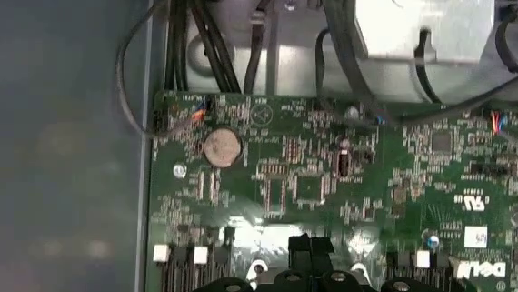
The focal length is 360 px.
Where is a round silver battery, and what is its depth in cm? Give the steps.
Pixel: (222, 148)
Endpoints: (208, 161), (236, 133)
Apparent size = sqrt((236 - 208)^2 + (161 - 133)^2) = 40 px
Physical size: about 2.2 cm
Depth = focal length * physical size / apparent size = 360 * 2.2 / 40 = 19.8 cm
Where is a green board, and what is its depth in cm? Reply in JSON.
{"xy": [299, 186], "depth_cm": 20.5}
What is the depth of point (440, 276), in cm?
19.8
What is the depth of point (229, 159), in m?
0.198
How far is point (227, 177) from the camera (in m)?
0.204
